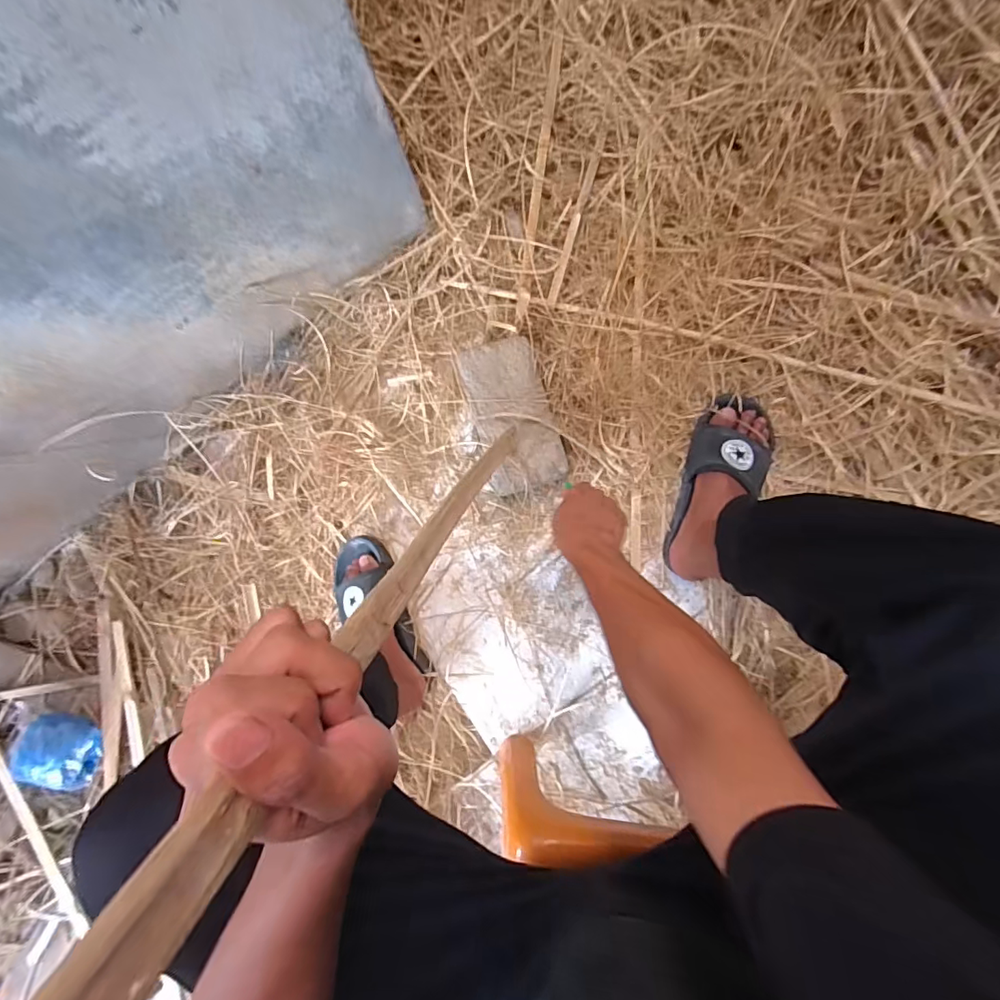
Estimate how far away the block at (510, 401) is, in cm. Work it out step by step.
Endpoints: (493, 342), (536, 489)
Physical span ≈ 21.6 cm
Span in the image = √((536 - 493)² + (489 - 342)²) = 153 px
Focal length ≈ 510 px
Depth = focal length · physical span / span in the image = 510 · 21.6 / 153 = 72.0 cm
